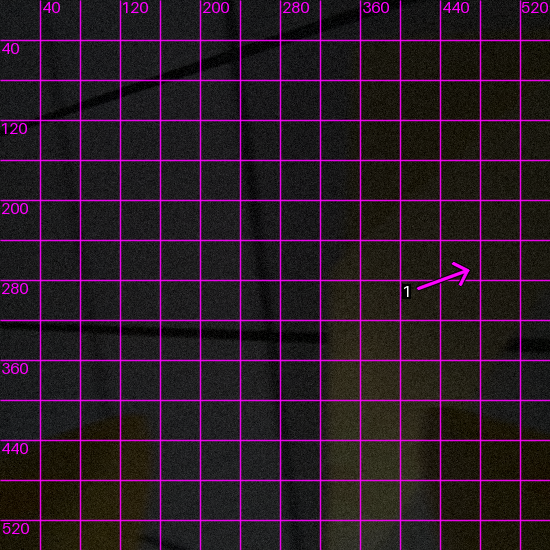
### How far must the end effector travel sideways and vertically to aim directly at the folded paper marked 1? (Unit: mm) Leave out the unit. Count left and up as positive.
-54, 2

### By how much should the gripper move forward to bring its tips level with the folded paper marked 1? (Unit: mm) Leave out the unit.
60

